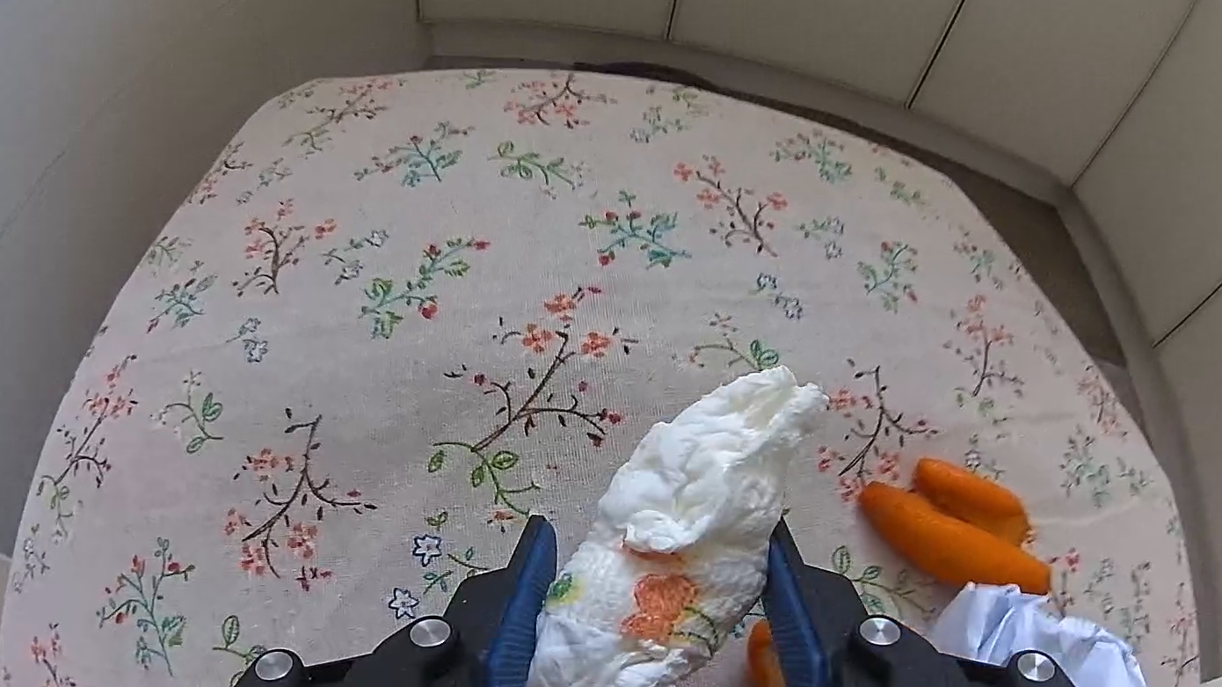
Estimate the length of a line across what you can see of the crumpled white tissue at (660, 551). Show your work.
Actual size ≈ 3.5 cm
Opposite edges: (597, 515), (753, 605)
Size in pixels = √((753 − 597)² + (605 − 515)²) = 180 px
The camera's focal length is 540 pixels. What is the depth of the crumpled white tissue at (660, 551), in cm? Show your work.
Depth = focal length × actual size / size in pixels = 540 × 3.5 / 180 = 10.5 cm
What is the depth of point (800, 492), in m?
0.174
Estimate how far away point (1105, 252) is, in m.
0.710
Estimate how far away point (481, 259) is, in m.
0.189
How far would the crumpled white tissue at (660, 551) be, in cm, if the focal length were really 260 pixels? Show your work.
Depth = focal length × actual size / size in pixels = 260 × 3.5 / 180 = 5.1 cm
